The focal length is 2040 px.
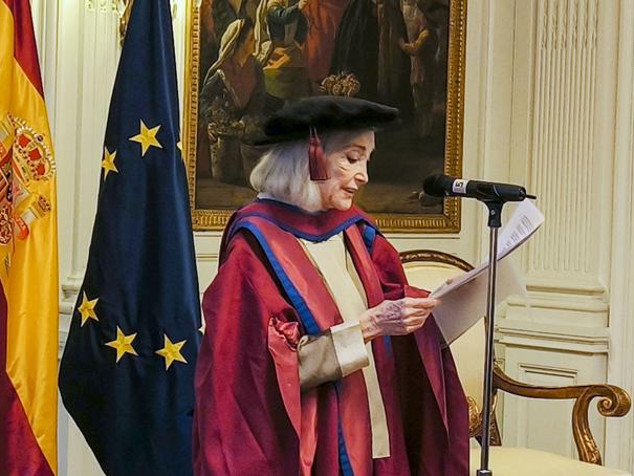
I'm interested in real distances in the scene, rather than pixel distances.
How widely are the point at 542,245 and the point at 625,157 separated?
2.26 feet

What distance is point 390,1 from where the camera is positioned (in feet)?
30.5

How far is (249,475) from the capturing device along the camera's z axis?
5608mm

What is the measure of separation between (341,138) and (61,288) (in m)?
2.09

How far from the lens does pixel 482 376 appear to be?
8033mm

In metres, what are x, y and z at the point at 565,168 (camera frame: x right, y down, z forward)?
(1.14, -0.32, 9.40)

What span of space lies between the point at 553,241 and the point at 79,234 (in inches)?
106

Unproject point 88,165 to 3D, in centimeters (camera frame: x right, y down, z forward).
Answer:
(-86, -27, 768)

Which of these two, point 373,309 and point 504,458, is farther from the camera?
point 504,458

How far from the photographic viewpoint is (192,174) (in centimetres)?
827

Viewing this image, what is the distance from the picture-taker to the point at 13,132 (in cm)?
632

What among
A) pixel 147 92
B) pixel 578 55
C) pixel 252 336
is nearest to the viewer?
pixel 252 336

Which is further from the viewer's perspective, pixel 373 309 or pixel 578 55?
pixel 578 55

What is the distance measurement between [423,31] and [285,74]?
1.08 meters

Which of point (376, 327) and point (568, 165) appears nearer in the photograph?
point (376, 327)

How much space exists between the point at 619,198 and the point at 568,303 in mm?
557

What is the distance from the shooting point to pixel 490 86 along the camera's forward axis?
384 inches

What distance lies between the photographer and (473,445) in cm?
905

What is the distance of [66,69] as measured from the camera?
24.9ft

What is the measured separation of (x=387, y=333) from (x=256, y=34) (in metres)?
3.02

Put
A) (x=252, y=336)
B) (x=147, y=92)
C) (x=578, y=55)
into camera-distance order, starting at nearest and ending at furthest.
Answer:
(x=252, y=336)
(x=147, y=92)
(x=578, y=55)

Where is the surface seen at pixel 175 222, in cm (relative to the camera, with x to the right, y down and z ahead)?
(-47, -5, 672)

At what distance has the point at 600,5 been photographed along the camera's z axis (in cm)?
924
